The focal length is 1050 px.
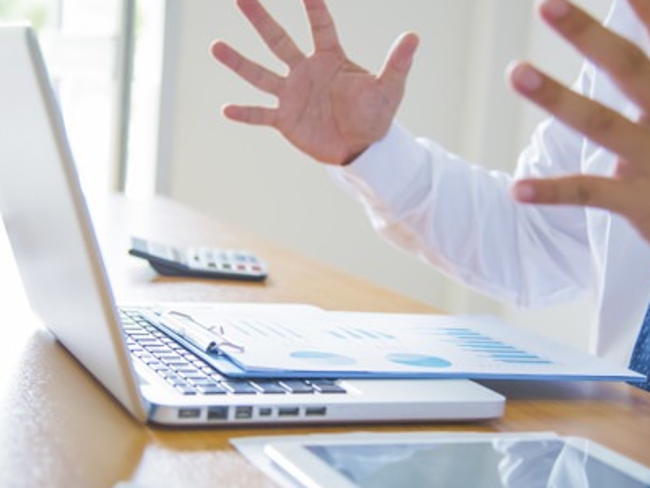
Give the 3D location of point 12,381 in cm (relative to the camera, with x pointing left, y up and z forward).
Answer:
(21, -9, 71)

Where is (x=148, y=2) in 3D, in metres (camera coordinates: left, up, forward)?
(0.51, 0.69, 2.99)

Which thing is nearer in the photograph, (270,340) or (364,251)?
(270,340)

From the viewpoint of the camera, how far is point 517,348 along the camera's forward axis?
87 cm

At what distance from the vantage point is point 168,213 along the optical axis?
5.93 ft

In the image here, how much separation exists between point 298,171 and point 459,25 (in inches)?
27.6

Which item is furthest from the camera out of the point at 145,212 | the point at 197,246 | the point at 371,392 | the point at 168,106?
the point at 168,106

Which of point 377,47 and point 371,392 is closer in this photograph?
point 371,392

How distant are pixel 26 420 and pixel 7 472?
0.10 meters

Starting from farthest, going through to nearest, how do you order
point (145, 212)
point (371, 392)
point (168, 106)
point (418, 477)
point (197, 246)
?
point (168, 106) → point (145, 212) → point (197, 246) → point (371, 392) → point (418, 477)

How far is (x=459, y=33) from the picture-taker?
10.7 ft

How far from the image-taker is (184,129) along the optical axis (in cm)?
296

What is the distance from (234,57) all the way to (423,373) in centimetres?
59

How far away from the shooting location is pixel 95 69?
3008 mm

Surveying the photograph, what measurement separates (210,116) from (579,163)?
5.46 feet

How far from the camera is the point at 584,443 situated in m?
0.66

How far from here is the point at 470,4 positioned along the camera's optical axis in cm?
326

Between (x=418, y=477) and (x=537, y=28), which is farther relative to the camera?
(x=537, y=28)

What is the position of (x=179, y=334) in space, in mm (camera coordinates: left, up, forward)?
(112, -69, 802)

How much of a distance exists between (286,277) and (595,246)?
41 centimetres

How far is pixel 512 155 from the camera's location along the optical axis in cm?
317

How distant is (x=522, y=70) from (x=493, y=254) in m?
0.95

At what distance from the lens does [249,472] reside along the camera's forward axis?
56 cm
